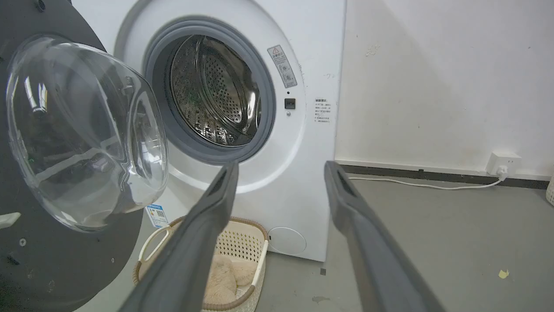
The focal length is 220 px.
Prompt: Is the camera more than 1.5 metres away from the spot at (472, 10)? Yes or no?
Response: No

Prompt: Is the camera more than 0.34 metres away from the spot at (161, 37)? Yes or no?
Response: Yes

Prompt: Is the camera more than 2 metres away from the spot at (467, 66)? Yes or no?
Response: No

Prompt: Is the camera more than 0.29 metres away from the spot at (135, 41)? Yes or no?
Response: Yes

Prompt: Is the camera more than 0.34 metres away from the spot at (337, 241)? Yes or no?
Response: Yes

